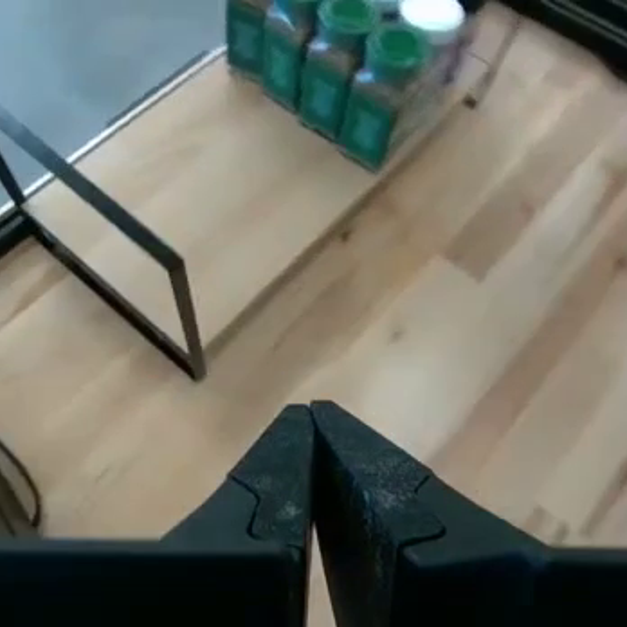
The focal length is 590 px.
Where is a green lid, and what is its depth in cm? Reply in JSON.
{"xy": [395, 45], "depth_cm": 40.4}
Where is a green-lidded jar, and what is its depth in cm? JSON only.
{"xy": [323, 87], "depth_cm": 45.2}
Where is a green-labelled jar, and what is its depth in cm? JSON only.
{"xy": [283, 71], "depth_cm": 47.9}
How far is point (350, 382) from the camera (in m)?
0.460
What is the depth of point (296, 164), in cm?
49.3
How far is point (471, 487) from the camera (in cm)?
42.7
